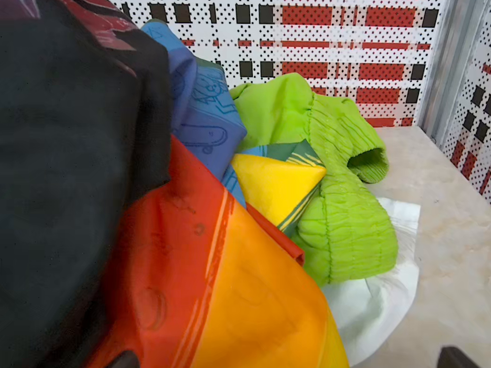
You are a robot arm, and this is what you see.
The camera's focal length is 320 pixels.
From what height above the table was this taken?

The camera is 20.8 centimetres above the table.

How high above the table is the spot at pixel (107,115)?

Measured up from the table, the spot at pixel (107,115) is at 16.7 centimetres.

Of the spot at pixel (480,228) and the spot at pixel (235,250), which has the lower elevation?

Of the spot at pixel (480,228) and the spot at pixel (235,250), the spot at pixel (480,228) is lower.

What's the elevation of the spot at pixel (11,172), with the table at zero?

Relative to the table, the height of the spot at pixel (11,172) is 15.7 centimetres.

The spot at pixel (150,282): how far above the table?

The spot at pixel (150,282) is 11.2 centimetres above the table.

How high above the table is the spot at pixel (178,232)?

The spot at pixel (178,232) is 11.6 centimetres above the table.

